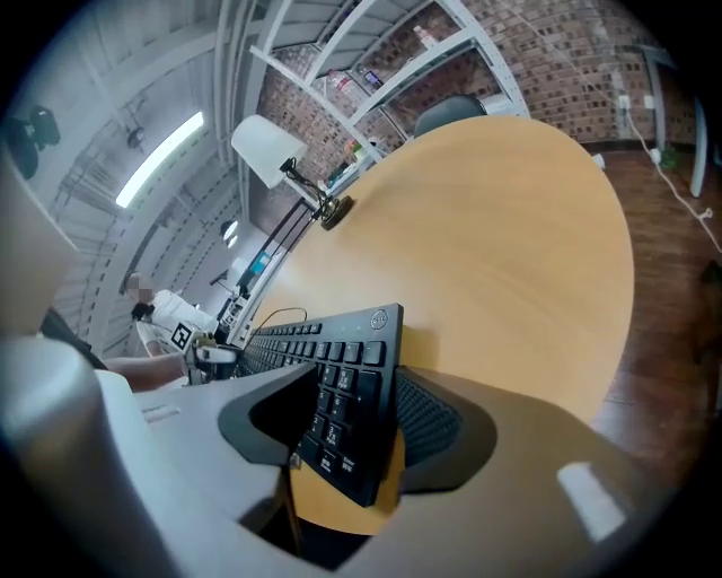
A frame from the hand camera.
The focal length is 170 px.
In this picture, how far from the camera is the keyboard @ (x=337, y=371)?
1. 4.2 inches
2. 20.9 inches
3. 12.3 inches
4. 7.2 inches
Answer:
1
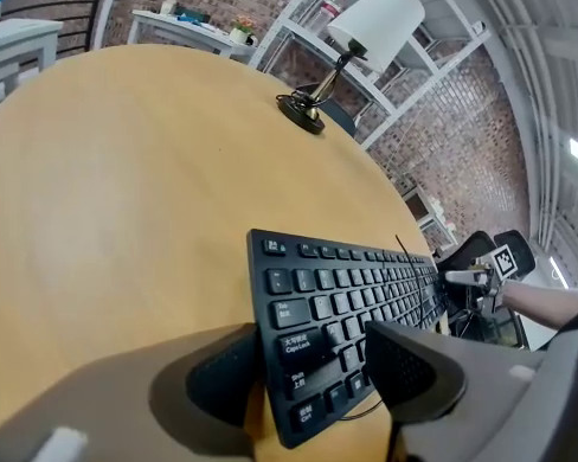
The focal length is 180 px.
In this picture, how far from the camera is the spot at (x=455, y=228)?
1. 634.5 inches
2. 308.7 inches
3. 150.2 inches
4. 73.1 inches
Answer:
4
